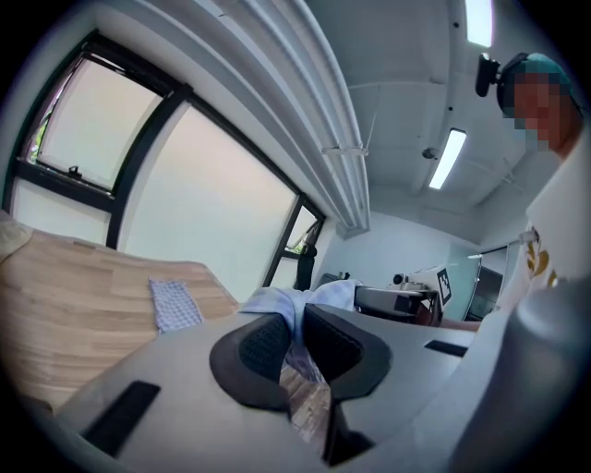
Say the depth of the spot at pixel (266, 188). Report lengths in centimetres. 151.6 cm.
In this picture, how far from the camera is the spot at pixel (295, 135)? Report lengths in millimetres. 1123 mm.
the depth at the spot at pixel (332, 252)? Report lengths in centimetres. 305.5 cm.
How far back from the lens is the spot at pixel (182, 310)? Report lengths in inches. 13.9 in.
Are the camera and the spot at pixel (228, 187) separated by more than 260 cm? Nope.
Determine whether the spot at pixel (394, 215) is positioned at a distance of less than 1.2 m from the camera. Nope.
